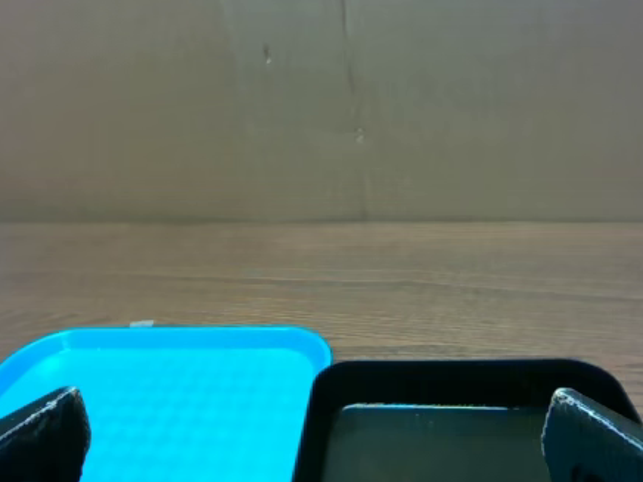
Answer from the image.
In camera coordinates, the cardboard wall @ column 365, row 96 has a depth of 22.7in.
In this image, the depth of the spot at column 478, row 174 is roughly 22.9in.
The straight-line distance between the cardboard wall @ column 365, row 96 and the spot at column 348, row 447 is 16.1in.
Straight-line distance, the spot at column 378, row 100 to the spot at column 306, row 214: 7.4in.
From the camera's viewpoint, the farther of the spot at column 378, row 100 and the spot at column 261, row 168 is the spot at column 261, row 168.
From the lens, the spot at column 25, row 195 is about 33.0in away.
The spot at column 528, row 364 sits 12.1in from the camera.
The z-distance from the camera to the spot at column 306, row 214 is 26.7in.
